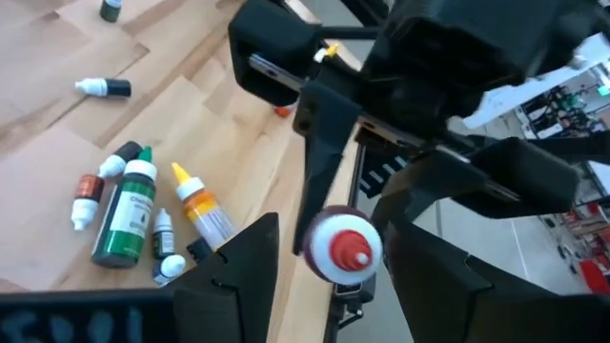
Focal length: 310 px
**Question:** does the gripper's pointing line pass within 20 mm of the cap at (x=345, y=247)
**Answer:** Yes

